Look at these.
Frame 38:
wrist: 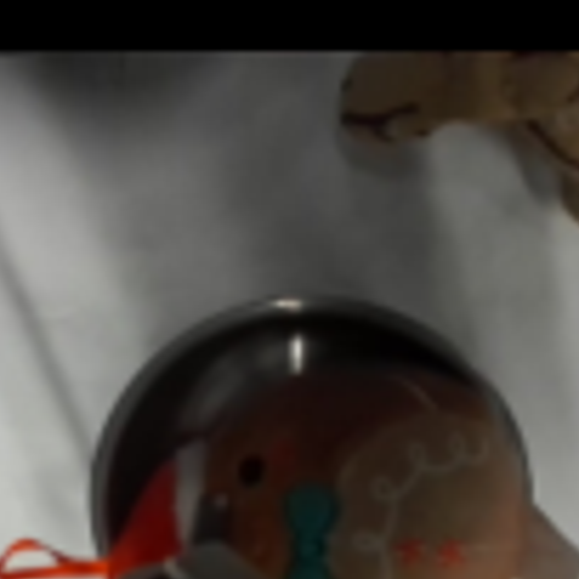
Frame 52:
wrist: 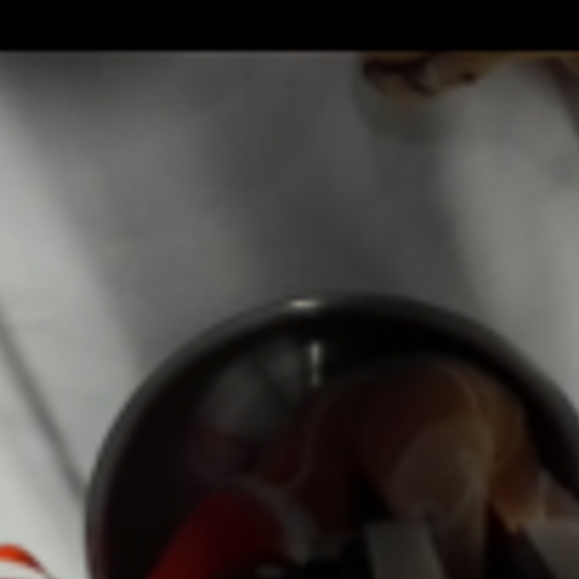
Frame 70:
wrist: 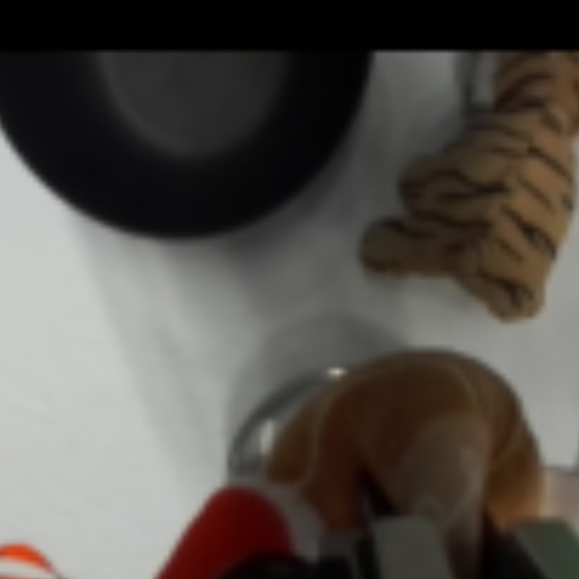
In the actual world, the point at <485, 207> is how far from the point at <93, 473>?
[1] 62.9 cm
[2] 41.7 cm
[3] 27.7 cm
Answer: 3
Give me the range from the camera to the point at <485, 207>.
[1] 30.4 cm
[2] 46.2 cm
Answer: 1
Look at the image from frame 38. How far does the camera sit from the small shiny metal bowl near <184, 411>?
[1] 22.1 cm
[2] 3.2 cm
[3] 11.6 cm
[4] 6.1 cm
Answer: 1
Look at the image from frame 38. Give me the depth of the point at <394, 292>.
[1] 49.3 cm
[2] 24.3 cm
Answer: 2
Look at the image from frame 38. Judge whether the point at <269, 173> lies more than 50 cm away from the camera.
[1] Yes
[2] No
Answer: 2
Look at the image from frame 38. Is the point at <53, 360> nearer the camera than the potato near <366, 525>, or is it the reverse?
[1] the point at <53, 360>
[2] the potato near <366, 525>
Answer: 2
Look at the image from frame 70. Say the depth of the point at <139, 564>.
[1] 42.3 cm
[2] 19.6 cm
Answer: 1
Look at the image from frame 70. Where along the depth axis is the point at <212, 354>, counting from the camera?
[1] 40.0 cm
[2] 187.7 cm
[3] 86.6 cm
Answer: 1
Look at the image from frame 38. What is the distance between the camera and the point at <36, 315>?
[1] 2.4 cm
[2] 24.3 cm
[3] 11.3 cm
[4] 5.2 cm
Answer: 2
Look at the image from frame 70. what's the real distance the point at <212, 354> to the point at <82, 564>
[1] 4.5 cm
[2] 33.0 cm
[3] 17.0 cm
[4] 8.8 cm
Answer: 3
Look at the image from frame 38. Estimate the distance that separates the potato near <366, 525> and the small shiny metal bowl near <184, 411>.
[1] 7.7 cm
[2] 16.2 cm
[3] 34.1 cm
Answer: 1
